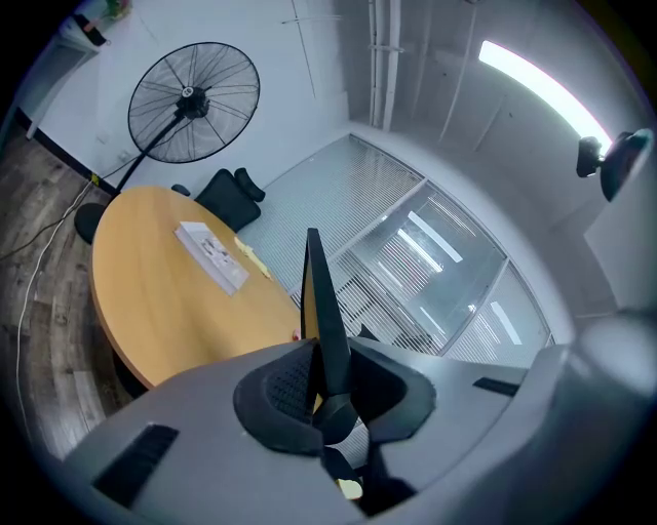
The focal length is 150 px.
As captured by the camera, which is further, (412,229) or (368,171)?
(368,171)

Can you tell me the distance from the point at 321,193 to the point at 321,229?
38.5cm

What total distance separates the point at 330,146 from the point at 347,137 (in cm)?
27.0

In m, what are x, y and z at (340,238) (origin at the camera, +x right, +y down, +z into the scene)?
(0.087, -0.183, 1.203)

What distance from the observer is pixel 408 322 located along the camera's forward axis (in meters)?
0.988

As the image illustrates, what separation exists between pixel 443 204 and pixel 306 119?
1648 mm

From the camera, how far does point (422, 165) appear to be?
4.354 ft

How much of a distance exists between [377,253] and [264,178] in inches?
53.28

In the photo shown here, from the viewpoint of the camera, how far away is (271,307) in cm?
65.4

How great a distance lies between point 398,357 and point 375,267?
43.69 inches

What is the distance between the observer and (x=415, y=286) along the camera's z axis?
1.051m

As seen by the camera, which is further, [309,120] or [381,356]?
[309,120]

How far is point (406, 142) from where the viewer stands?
1460 millimetres

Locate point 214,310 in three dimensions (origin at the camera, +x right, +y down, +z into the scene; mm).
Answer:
(-285, 120, 322)

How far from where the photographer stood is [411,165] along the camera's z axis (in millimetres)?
1321

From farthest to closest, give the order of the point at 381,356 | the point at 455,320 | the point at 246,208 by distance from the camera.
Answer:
the point at 246,208, the point at 455,320, the point at 381,356

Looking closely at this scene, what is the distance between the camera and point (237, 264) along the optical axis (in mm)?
551

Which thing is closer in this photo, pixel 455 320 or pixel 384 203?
pixel 455 320

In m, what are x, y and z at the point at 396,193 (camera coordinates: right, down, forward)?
(0.613, -0.623, 1.275)

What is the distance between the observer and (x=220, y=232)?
68.8cm

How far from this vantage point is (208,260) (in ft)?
1.284

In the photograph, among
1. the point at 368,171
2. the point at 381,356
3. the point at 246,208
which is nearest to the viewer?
the point at 381,356

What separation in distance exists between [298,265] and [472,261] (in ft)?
4.743
